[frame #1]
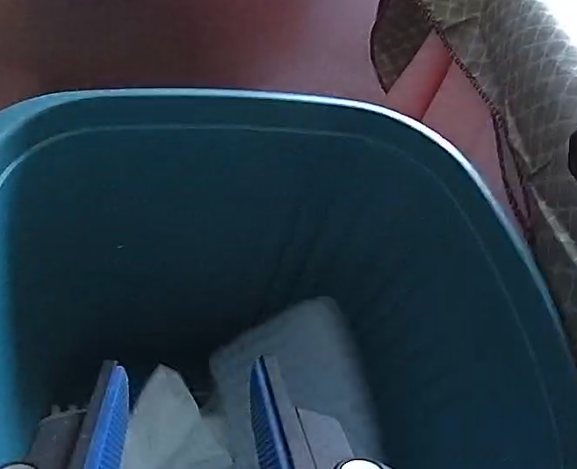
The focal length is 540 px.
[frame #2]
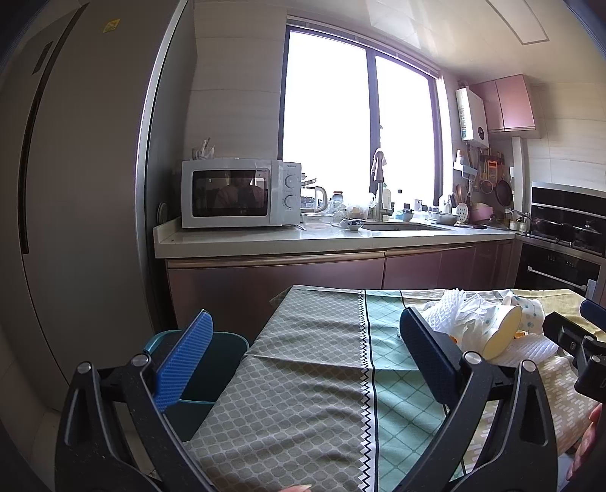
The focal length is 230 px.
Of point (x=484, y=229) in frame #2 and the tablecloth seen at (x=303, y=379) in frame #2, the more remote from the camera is point (x=484, y=229) in frame #2.
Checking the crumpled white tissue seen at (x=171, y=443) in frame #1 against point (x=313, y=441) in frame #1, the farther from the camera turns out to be the crumpled white tissue seen at (x=171, y=443) in frame #1.
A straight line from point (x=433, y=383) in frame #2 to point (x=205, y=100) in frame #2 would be 1324 millimetres long.
